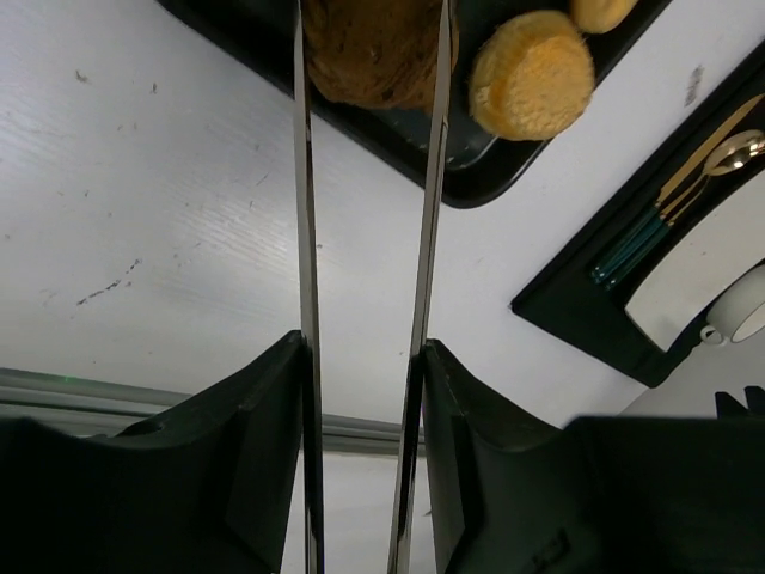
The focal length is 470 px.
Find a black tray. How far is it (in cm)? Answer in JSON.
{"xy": [251, 29], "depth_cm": 19.2}
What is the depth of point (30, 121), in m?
0.184
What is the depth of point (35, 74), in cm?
17.6
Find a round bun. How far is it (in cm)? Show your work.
Pixel: (532, 80)
Edge pixels: (472, 75), (593, 75)
Size in pixels = 593 - 472 = 121 px
Physical size ~ 6.4 cm
Distance from the camera = focal length * physical size / size in pixels = 470 * 6.4 / 121 = 24.9 cm
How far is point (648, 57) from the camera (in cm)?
31.0
